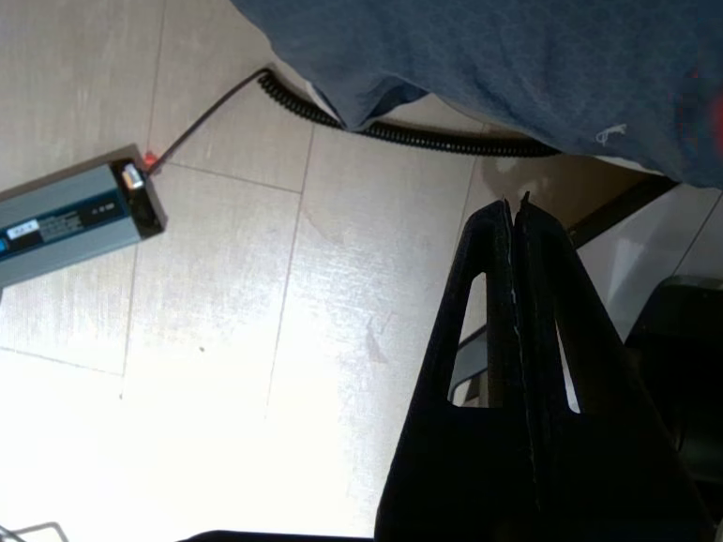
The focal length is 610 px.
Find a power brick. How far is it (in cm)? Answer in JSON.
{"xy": [59, 222], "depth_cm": 75.8}
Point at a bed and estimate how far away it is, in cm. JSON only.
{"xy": [514, 11], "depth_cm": 20.1}
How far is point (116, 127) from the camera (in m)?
0.75
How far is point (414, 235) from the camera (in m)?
0.76
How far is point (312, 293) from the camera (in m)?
0.79
